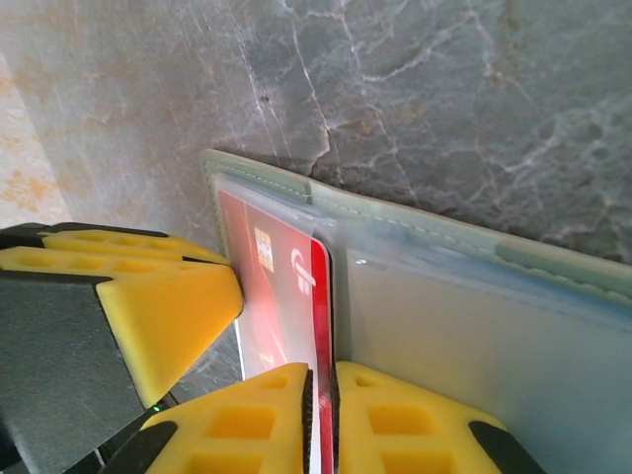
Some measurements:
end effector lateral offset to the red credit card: left by 1.1 cm
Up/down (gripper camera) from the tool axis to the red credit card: up
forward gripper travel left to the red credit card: 2.0 cm
